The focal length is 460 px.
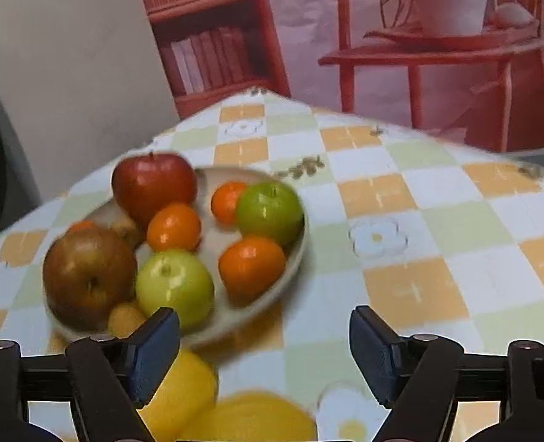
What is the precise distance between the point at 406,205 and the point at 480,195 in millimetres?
61

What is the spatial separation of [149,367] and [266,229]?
0.192 metres

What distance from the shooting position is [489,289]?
0.852 feet

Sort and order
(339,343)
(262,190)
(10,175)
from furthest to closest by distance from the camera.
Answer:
(10,175)
(262,190)
(339,343)

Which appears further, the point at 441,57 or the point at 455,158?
the point at 441,57

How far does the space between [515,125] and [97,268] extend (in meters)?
0.849

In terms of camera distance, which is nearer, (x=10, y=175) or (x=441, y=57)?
(x=441, y=57)

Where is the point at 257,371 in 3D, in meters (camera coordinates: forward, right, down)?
(0.248, -0.008, 0.084)

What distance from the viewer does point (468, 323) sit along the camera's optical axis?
0.800 feet

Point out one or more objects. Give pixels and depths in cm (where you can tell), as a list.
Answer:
- brown apple (88,277): 26.9 cm
- beige plate (299,255)
- table (501,270): 26.9 cm
- red apple (155,181): 33.8 cm

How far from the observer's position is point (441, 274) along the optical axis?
0.914 ft

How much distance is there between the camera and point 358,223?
1.105 ft

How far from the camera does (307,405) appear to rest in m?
0.224

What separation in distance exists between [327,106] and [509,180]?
20.53 inches

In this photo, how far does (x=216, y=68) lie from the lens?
30.49 inches

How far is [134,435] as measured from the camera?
0.201 feet

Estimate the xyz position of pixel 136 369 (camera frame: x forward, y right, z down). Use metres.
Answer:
(0.099, -0.031, 0.034)

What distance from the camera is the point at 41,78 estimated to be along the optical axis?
1.091 meters
